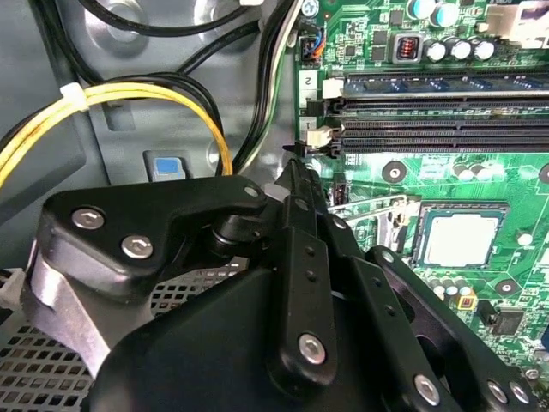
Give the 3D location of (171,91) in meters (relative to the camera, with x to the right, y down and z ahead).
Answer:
(-0.032, -0.036, 0.107)

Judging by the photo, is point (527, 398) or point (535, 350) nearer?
point (527, 398)

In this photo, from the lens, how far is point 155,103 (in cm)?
17.3

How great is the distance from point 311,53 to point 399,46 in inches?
1.41

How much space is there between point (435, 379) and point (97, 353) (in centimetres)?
6.7

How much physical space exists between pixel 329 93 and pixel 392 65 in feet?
0.115

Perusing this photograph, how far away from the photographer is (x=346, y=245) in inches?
4.49

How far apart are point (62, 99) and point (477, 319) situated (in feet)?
0.817

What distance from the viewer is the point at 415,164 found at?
16.8 cm

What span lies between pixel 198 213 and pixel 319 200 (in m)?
0.060

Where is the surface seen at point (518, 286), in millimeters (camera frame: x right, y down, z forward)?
(146, 49, 200)

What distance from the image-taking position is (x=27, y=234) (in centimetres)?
14.3

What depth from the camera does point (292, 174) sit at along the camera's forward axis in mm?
147

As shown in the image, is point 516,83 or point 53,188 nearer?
point 516,83

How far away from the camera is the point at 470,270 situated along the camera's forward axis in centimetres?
19.8

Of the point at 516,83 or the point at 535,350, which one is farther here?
the point at 535,350

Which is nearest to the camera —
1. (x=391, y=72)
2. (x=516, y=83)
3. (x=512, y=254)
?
(x=516, y=83)

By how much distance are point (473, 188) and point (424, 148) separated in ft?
0.125

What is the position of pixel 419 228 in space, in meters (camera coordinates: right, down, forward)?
(0.079, 0.013, 0.182)

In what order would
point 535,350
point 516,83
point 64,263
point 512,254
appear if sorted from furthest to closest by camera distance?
point 535,350
point 512,254
point 516,83
point 64,263

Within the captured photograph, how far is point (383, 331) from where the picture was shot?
7.5 centimetres

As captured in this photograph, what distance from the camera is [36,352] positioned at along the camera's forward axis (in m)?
0.103

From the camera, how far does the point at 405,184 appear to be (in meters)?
0.173
